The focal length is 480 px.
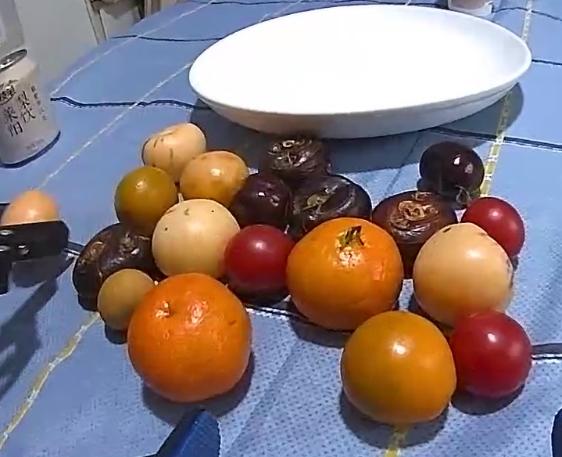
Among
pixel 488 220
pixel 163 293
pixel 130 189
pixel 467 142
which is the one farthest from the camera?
pixel 467 142

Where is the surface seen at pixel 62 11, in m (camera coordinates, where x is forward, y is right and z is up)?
(1.350, -0.744, 0.709)

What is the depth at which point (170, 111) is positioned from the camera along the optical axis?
39.5 cm

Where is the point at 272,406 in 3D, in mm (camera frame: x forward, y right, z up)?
(171, -5, -65)

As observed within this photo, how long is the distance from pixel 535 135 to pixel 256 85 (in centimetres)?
21.9

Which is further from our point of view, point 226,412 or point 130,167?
point 130,167

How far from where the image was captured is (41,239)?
0.230 m

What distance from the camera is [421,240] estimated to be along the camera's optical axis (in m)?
0.200

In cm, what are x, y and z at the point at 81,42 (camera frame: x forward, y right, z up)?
(145.5, -70.0, 63.0)

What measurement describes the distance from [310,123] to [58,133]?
0.278 metres

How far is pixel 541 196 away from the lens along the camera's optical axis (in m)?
0.233

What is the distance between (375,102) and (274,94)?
0.083 metres

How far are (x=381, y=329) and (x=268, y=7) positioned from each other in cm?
59.7

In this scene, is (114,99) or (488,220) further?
(114,99)

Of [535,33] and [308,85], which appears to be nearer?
[308,85]

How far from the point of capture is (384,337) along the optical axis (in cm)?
14.7

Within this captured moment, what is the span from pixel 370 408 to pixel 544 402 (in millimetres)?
65

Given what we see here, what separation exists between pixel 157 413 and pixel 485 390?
0.411 ft

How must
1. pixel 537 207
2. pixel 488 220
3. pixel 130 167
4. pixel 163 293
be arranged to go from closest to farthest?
pixel 163 293
pixel 488 220
pixel 537 207
pixel 130 167

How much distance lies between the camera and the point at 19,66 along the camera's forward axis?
1.174 ft

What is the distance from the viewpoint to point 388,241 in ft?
0.599

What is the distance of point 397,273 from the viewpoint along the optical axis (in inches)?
7.02

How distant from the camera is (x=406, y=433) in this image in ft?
0.497
